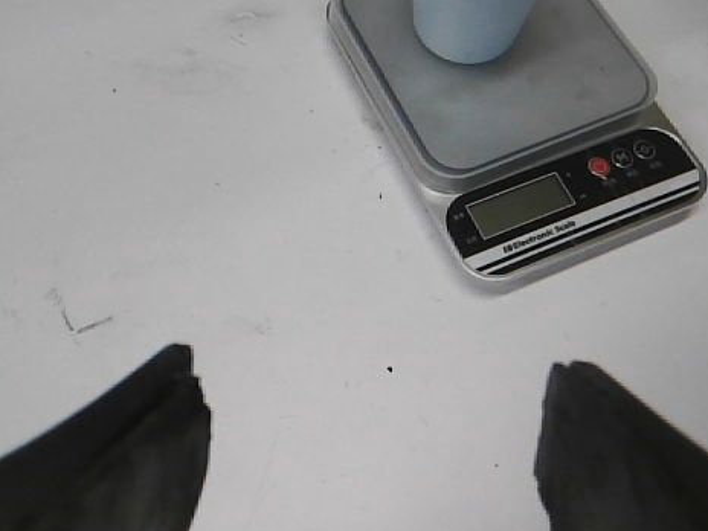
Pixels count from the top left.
The distance between the lens and the surface at column 115, row 225 is 39.2 cm.
The distance between the lens and the surface at column 261, row 136 is 41.7 cm.
The distance between the lens and the surface at column 223, row 481 is 33.8 cm.
The distance between the lens and the surface at column 652, row 304 is 37.7 cm.
The distance between the lens and the surface at column 200, row 119 is 42.2 cm.
The distance between the lens and the surface at column 481, row 365 is 36.2 cm.
